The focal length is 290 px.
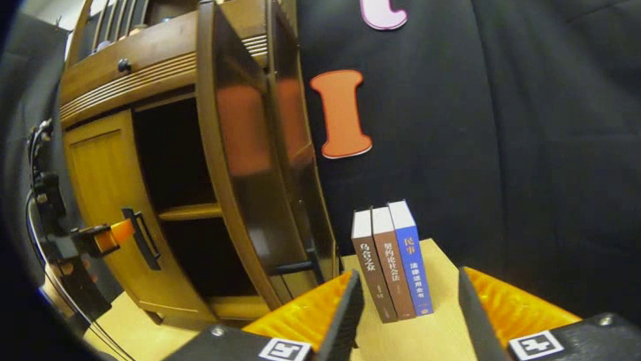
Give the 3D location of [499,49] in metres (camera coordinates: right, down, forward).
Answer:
(0.611, -0.519, 0.743)

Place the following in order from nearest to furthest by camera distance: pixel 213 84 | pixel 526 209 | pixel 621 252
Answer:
pixel 213 84
pixel 621 252
pixel 526 209

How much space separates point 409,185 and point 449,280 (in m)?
0.396

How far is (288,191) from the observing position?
1.464ft

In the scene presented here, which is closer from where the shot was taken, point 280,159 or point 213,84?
point 213,84

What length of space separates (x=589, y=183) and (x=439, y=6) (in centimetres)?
87.2

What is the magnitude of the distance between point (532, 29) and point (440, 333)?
99.0 centimetres

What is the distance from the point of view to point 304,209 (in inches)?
19.41

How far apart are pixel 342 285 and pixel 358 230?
414 mm

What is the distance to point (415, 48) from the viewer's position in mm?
819

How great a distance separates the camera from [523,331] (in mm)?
68

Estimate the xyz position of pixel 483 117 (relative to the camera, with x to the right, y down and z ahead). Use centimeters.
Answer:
(56.3, -24.4, 83.9)

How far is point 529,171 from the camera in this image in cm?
74.1

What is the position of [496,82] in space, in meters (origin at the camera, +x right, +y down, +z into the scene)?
(0.610, -0.385, 0.792)

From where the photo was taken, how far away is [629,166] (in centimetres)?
34.7

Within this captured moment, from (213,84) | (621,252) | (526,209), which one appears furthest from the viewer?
(526,209)

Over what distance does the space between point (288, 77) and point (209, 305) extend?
0.634 m

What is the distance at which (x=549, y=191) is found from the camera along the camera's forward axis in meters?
0.659

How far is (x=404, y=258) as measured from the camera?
0.509 meters

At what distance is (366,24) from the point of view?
0.815m

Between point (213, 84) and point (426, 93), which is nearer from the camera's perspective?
point (213, 84)

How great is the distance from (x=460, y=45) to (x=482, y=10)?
0.222 meters

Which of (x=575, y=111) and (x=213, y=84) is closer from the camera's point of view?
(x=213, y=84)
